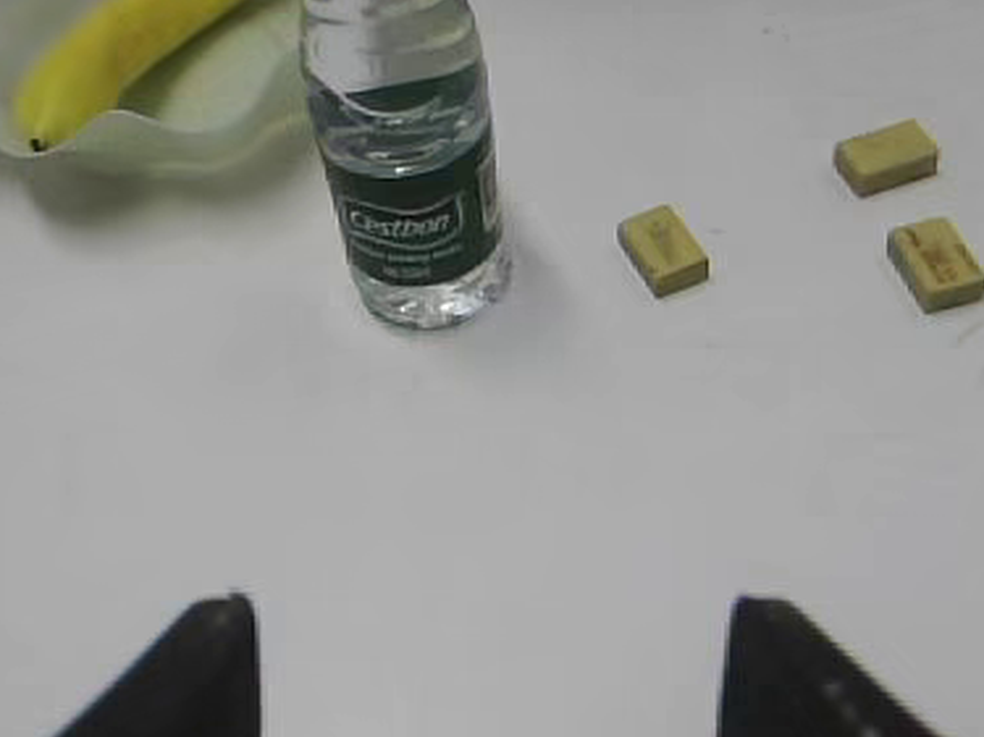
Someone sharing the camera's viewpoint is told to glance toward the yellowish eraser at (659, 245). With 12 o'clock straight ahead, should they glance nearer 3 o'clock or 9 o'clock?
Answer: 3 o'clock
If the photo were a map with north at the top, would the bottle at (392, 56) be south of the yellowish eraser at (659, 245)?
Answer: no
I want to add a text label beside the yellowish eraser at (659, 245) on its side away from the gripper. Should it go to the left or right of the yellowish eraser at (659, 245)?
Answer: right
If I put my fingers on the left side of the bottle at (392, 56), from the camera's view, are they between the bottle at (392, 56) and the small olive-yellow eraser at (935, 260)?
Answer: no
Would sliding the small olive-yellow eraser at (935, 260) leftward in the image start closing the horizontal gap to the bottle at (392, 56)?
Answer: yes
